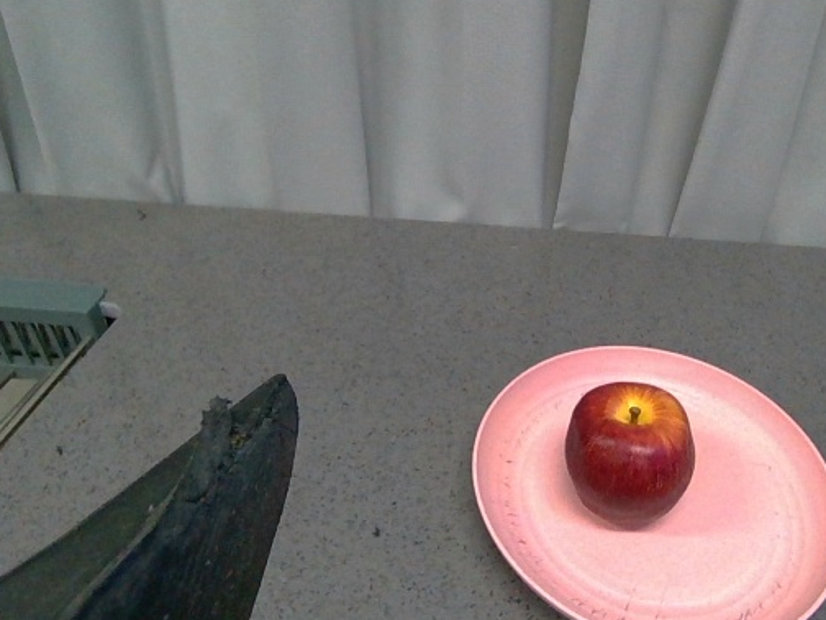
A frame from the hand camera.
Reading the image from left to right, which do you come to first, the grey-green slotted fixture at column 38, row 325 or the apple? Answer: the grey-green slotted fixture
In image terms, which way, right or left, should the gripper shift to go from the grey-green slotted fixture over to the apple? Answer: right
Viewed upside down, would the apple look higher in the photo than the grey-green slotted fixture? Answer: yes
With x increasing rightward, is the step dx from the image centre to the plate at column 738, row 566 positive? Answer: yes
